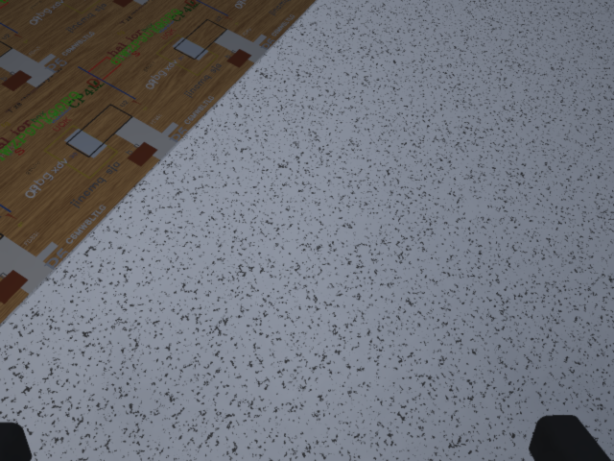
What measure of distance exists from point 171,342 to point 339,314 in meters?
0.050

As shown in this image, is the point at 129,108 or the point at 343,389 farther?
the point at 129,108

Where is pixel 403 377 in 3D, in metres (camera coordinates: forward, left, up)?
(0.136, -0.028, -0.043)

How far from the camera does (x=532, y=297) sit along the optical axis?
0.152m

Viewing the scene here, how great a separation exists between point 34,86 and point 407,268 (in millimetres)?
1153

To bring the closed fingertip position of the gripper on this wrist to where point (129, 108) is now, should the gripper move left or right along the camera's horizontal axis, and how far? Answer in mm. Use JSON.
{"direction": "left", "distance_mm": 392}

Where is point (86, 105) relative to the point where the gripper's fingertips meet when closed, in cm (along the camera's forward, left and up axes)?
(94.6, 48.5, 31.9)

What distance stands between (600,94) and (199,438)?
0.206 m

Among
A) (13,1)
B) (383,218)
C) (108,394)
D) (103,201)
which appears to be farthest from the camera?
(13,1)

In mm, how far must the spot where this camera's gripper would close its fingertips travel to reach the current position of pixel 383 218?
87

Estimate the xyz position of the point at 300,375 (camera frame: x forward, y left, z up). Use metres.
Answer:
(0.133, 0.002, -0.041)

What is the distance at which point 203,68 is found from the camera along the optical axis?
112.2 cm

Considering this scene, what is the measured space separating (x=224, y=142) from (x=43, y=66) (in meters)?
1.131

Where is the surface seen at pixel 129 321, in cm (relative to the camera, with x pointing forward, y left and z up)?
(13.6, 5.1, -2.6)

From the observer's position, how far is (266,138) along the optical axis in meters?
0.172

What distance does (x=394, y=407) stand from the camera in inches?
5.18

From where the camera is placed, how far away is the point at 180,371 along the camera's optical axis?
0.131m

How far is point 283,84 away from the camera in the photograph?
0.185 meters

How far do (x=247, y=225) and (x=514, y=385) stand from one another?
0.312 ft

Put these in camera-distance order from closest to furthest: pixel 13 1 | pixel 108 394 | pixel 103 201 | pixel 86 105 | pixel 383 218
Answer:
pixel 108 394 < pixel 383 218 < pixel 103 201 < pixel 86 105 < pixel 13 1

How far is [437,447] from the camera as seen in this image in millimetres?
128

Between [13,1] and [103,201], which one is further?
[13,1]

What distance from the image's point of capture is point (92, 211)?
0.916 metres

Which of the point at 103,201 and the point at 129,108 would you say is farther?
the point at 129,108

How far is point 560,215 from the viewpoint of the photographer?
0.551ft

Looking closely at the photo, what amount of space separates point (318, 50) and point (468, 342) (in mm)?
130
